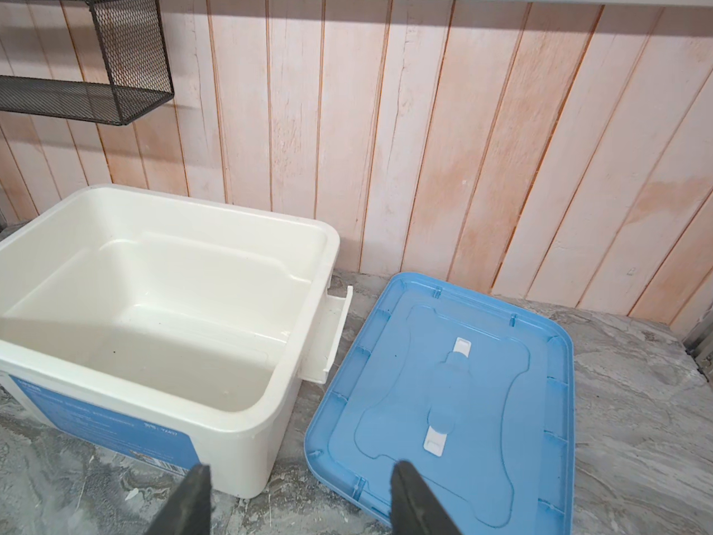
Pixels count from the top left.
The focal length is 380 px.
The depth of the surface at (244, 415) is 22.4 centimetres.
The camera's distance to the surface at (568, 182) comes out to 51.4 centimetres.
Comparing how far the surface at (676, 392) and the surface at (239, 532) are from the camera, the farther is the surface at (676, 392).
